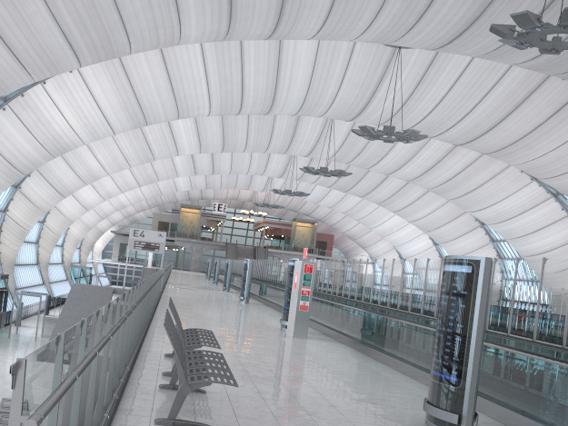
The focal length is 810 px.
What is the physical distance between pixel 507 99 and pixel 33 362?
154ft

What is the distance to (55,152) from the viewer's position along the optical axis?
49.1m

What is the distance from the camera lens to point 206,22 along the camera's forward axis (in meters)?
31.8

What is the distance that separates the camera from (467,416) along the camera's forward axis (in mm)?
8202

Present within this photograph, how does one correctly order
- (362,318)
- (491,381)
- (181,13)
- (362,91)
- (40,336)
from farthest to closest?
(40,336) > (362,91) > (181,13) > (362,318) > (491,381)

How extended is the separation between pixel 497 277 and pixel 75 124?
3663 cm

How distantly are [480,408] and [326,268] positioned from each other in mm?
20396

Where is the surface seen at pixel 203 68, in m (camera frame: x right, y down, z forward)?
(-4.55, -8.06, 45.41)

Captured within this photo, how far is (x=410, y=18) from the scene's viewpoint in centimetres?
3255

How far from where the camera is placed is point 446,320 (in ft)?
28.5

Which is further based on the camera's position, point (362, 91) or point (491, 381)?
point (362, 91)

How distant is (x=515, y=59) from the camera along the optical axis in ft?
120

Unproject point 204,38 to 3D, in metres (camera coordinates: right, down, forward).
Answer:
(-3.38, -7.31, 34.19)

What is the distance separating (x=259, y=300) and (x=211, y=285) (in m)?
18.3

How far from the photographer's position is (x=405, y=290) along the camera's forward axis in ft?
66.1

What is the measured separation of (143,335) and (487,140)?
4180 cm

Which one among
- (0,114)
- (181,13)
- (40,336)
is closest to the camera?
(181,13)

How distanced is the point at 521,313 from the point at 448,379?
5.48m

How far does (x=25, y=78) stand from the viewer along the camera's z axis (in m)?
31.9

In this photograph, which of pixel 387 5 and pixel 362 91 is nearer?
pixel 387 5

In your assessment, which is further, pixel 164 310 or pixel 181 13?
pixel 181 13

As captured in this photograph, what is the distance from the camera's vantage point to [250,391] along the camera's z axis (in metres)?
9.61

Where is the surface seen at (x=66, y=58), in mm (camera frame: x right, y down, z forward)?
(-8525, -6060, 31463)
